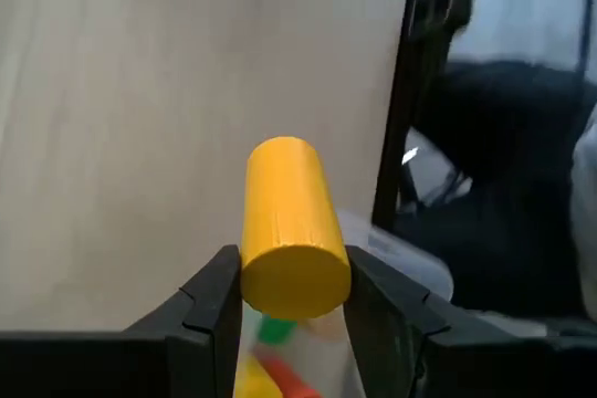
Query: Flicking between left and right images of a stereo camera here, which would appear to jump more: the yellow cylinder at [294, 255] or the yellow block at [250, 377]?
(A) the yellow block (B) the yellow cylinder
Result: B
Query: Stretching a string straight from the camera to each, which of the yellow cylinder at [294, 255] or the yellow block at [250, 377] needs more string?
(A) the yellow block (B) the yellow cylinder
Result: A
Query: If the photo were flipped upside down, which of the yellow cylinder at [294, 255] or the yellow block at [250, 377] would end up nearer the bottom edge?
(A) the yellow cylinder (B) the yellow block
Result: A
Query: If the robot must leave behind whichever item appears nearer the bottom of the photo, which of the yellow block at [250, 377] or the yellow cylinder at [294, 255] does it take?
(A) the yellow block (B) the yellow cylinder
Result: B
